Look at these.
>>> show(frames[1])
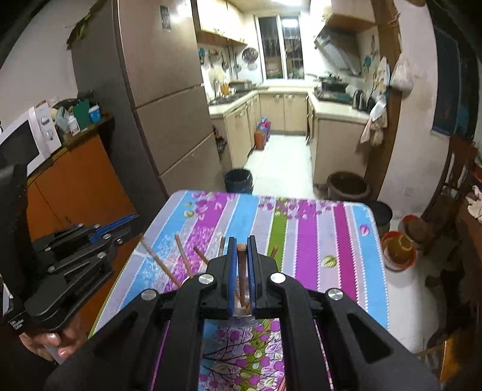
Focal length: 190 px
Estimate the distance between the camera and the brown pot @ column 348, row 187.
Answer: Estimated at 145.2 cm.
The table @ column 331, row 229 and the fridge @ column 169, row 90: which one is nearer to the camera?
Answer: The table, by the look of it.
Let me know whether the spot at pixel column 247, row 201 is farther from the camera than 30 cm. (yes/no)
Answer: yes
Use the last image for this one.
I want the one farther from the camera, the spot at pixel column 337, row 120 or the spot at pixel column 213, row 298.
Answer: The spot at pixel column 337, row 120 is the more distant one.
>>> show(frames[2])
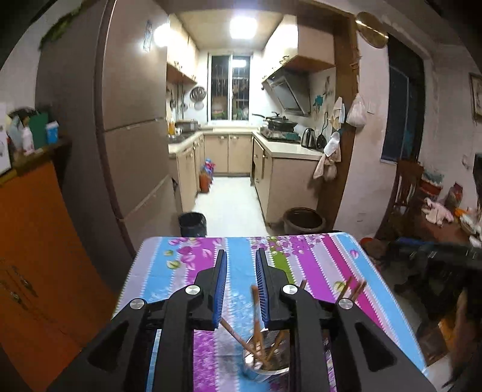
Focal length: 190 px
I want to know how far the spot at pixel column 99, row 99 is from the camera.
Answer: The camera is 41.5 cm from the spot at pixel column 99, row 99.
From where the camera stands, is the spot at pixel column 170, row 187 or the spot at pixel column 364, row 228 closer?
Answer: The spot at pixel column 170, row 187.
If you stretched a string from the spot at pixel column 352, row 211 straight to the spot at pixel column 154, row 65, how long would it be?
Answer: ~182.7 cm
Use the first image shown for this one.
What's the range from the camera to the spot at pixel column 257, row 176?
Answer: 210.7 cm or so.
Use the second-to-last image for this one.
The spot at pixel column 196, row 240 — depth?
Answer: The depth is 55.1 cm.
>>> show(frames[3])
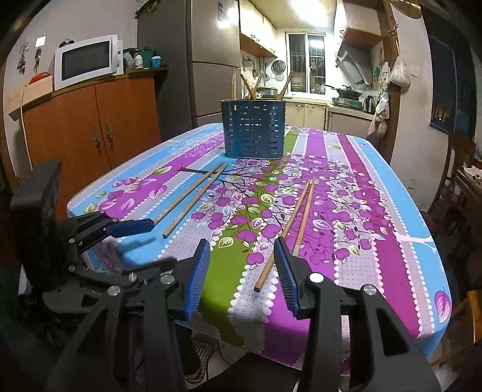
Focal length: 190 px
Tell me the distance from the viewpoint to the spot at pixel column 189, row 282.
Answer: Its depth is about 7.7 cm.
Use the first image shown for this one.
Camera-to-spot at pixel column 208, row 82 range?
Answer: 211.5 cm or so.
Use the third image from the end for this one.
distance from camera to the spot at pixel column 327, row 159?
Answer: Around 151.3 cm.
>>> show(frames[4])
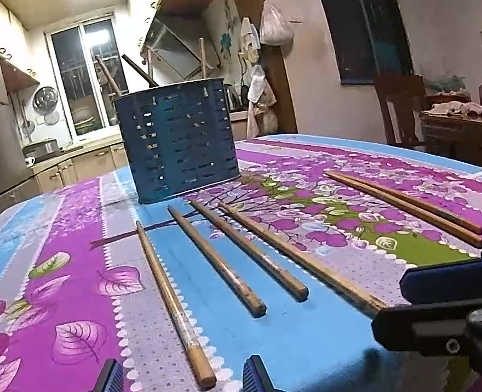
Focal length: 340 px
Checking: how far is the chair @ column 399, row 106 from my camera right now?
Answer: That's 197.0 cm.
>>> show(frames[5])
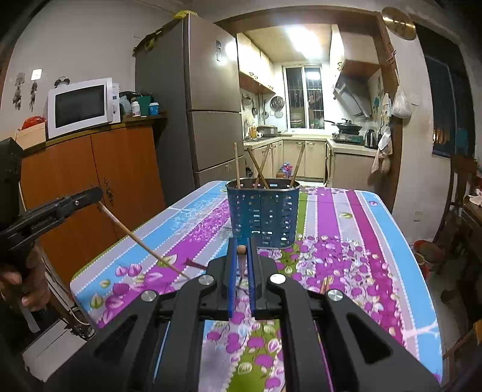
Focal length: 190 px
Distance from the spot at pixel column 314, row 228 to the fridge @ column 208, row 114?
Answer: Best guess: 90.2 cm.
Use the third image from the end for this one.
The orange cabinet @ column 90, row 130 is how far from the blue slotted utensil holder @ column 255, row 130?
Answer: Just about 82.2 cm.
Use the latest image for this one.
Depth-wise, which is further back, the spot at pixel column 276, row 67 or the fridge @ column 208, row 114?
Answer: Looks like the spot at pixel column 276, row 67.
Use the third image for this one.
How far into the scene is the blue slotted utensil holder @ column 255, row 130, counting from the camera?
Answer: About 39.6 cm.
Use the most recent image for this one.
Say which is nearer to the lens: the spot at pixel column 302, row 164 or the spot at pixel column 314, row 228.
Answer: Going with the spot at pixel column 314, row 228.
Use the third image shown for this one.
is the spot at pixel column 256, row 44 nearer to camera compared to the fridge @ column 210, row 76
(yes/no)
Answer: no
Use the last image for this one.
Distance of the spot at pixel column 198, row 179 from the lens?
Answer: Approximately 104.9 cm.
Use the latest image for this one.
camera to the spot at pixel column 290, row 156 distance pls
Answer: I'd estimate 312.9 cm.
